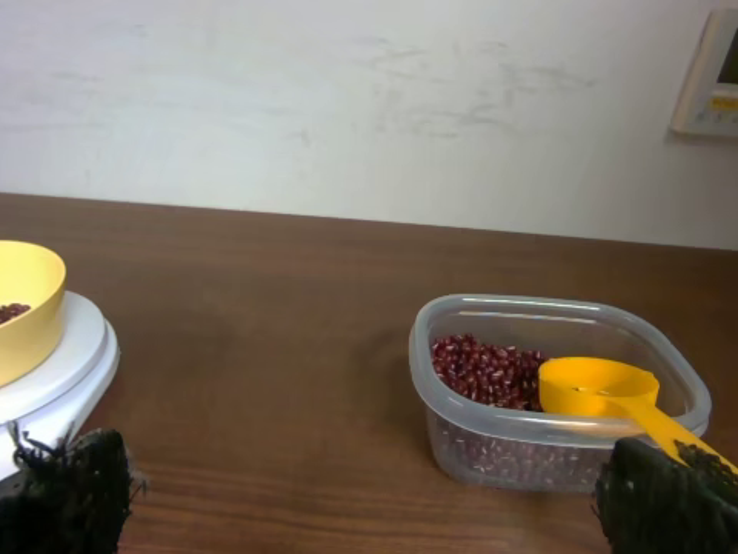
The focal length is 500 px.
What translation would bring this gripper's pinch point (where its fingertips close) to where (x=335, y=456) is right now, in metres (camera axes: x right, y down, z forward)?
(-0.021, 0.076, 0.214)

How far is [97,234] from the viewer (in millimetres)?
548

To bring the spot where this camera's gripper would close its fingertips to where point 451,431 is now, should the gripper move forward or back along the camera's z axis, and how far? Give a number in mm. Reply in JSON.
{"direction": "forward", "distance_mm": 174}

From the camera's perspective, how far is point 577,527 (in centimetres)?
27.7

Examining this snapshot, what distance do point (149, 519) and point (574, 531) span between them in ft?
0.756

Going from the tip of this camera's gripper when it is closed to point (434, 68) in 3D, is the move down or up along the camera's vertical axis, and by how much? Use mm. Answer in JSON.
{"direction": "up", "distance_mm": 262}

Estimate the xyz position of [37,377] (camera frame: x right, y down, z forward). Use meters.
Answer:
(-0.196, 0.059, 0.293)

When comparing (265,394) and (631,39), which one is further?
(631,39)

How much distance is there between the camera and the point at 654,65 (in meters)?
0.535

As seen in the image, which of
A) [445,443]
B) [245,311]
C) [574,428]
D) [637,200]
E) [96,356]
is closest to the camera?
[574,428]

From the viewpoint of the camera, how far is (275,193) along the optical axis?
0.619 metres

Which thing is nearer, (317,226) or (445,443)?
(445,443)

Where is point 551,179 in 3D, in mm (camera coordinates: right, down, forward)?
(220, -118, 600)

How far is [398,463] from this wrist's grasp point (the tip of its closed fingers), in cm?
22.7

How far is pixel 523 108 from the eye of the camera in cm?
56.2

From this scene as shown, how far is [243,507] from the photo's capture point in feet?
0.900

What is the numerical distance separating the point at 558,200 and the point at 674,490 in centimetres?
58.5

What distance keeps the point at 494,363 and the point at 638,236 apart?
420 millimetres

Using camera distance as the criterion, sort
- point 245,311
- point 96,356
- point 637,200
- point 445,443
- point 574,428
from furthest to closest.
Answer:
1. point 637,200
2. point 245,311
3. point 96,356
4. point 445,443
5. point 574,428

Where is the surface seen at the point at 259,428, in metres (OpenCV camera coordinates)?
(-0.071, 0.098, 0.324)

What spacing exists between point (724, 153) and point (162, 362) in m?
0.642

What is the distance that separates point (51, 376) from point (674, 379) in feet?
1.206

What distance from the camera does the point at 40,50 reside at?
54.2 cm

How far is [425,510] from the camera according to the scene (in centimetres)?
28.0

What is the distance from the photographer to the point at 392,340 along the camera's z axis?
41.7 centimetres

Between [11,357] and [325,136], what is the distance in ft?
1.308

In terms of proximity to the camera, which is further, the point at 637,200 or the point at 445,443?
the point at 637,200
